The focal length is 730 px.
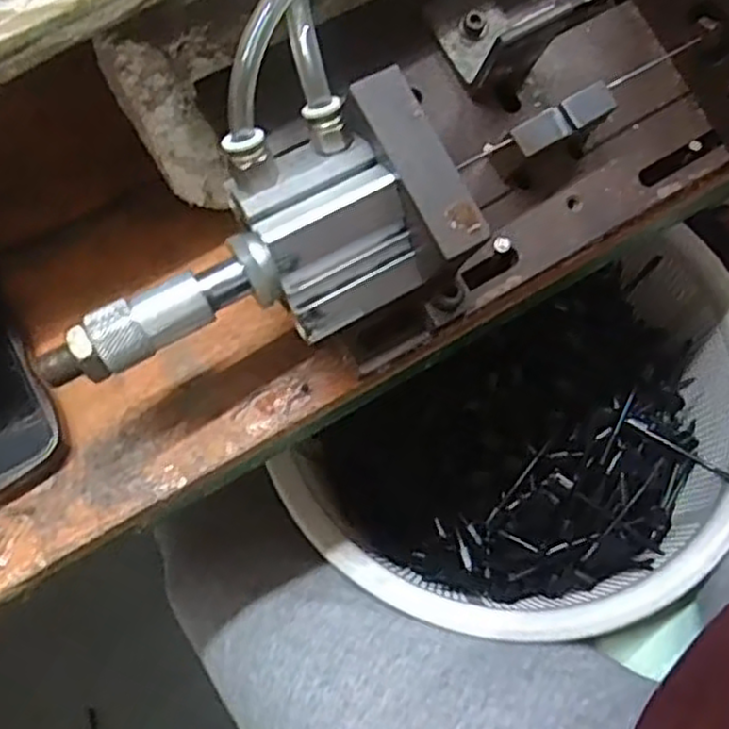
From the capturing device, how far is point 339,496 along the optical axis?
0.560 meters

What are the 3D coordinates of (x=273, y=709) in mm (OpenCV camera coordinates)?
(-52, 199, 448)

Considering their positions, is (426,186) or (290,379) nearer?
(426,186)

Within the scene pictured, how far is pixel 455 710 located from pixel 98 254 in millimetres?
303

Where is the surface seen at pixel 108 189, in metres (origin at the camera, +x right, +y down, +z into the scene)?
(-0.125, -0.088, 0.361)

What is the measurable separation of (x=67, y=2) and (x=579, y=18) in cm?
23.6

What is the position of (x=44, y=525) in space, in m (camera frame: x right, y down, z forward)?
(-0.130, 0.064, 0.313)

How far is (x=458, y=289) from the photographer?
0.971 ft

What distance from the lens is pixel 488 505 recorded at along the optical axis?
0.523m

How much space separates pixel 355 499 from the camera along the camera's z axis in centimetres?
55.6

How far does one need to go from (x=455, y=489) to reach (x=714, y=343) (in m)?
0.225

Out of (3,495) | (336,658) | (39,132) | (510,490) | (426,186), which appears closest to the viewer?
(426,186)

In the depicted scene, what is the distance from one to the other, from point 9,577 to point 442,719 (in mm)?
236

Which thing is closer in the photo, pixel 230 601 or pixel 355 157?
pixel 355 157

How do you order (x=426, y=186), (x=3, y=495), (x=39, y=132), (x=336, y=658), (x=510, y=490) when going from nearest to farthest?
(x=426, y=186) < (x=3, y=495) < (x=39, y=132) < (x=336, y=658) < (x=510, y=490)

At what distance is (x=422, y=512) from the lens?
543mm

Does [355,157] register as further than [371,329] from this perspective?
No

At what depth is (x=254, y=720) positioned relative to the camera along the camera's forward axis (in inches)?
17.96

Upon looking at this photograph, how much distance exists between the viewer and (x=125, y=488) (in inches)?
12.46

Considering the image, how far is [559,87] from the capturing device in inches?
13.12

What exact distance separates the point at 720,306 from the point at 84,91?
45.9cm

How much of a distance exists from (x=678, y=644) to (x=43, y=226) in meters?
0.489

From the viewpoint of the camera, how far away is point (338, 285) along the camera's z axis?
27.3cm
